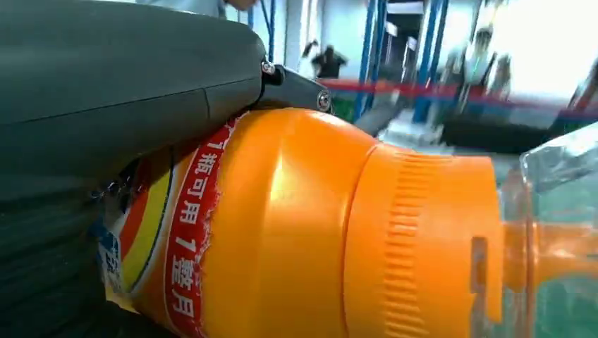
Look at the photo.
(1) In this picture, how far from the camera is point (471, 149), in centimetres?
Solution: 75.0
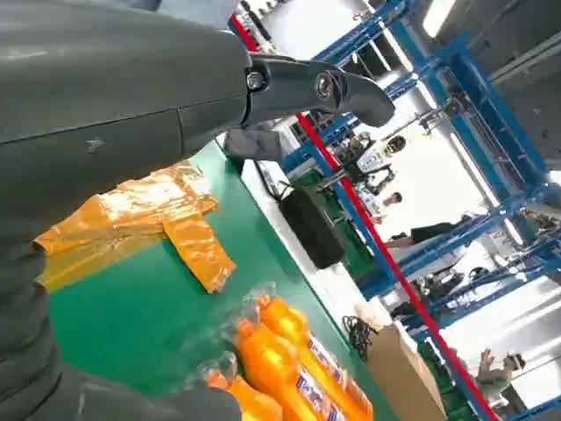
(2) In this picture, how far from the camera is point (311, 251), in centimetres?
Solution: 110.8
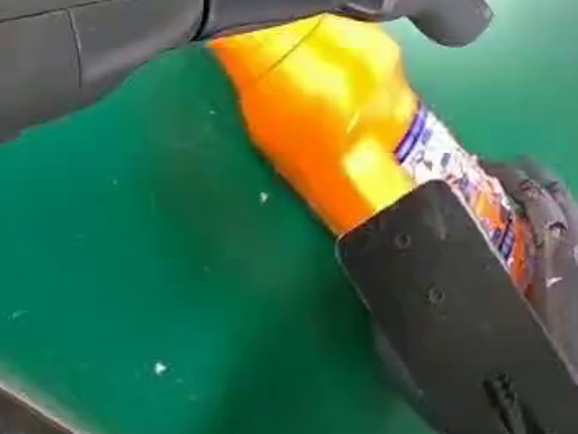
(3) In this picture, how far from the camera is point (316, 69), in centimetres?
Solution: 28.5
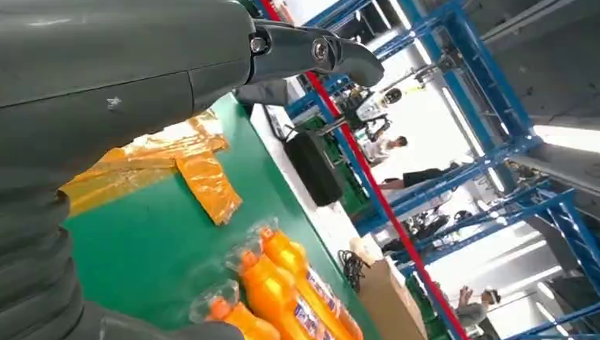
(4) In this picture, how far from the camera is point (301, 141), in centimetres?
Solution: 109.5
